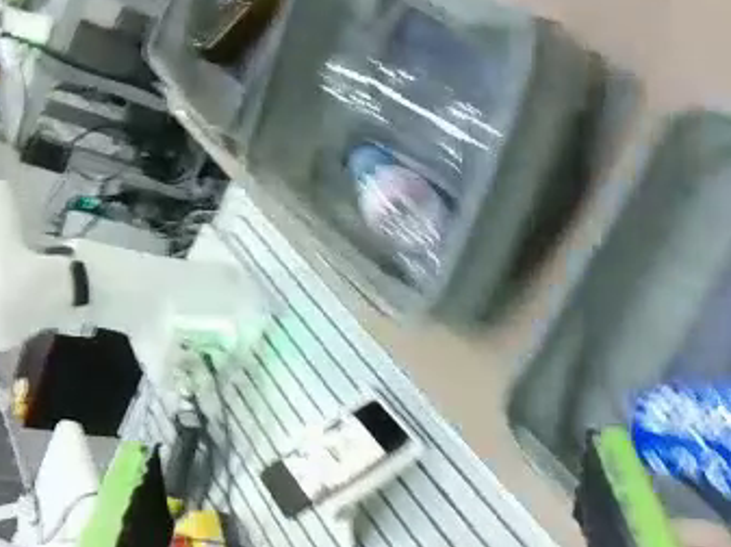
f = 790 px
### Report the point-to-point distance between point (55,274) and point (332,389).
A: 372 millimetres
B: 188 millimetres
A

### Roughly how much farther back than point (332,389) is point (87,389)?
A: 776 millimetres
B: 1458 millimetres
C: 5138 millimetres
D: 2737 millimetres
B

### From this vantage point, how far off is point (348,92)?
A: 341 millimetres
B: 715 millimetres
B

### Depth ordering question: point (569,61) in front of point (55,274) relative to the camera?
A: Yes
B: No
A

